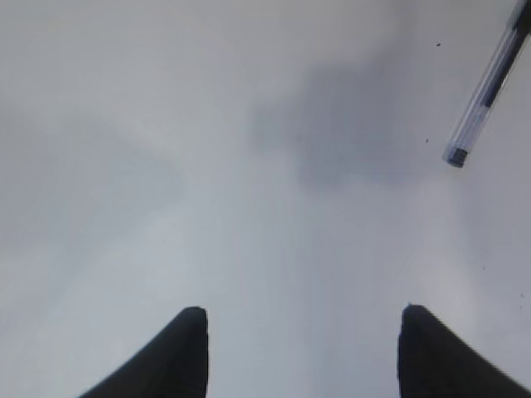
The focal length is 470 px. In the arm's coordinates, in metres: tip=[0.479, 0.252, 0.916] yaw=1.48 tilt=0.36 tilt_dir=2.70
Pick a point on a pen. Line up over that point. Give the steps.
Pen: at (517, 36)
Spot straight below the gripper: (267, 264)
Error right in the picture ~ 0.138 m
Error up in the picture ~ 0.128 m
Picture right, in the arm's axes = (cos(yaw), sin(yaw)) = (cos(1.48), sin(1.48)) = (0.091, 0.996)
Picture up, in the arm's axes = (-sin(yaw), cos(yaw)) = (-0.996, 0.091)
Move = error right * picture right + error up * picture up = 0.138 * (0.091, 0.996) + 0.128 * (-0.996, 0.091) = (-0.115, 0.149) m
New position = tip + move = (0.479, 0.252) + (-0.115, 0.149) = (0.364, 0.401) m
Distance to move = sqrt((-0.115)**2 + 0.149**2) = 0.188 m
Already lined up (within 0.02 m)? 0.188 >= 0.02, so no
